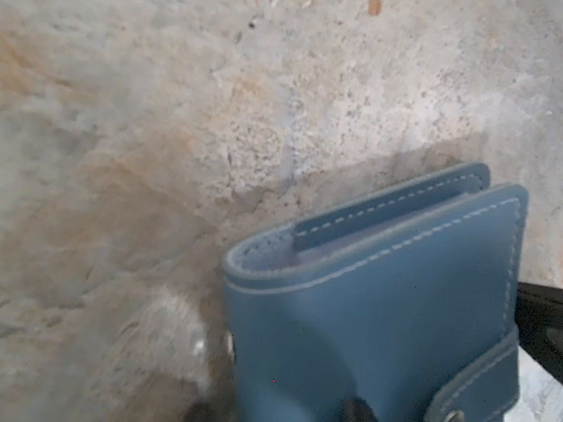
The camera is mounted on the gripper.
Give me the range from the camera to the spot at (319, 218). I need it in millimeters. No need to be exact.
98 millimetres
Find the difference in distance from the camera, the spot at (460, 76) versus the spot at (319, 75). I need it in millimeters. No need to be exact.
21 millimetres
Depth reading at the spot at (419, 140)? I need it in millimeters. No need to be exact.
111 millimetres
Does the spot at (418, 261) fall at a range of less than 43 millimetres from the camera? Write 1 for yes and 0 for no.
0
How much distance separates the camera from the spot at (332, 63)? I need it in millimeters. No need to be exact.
92 millimetres
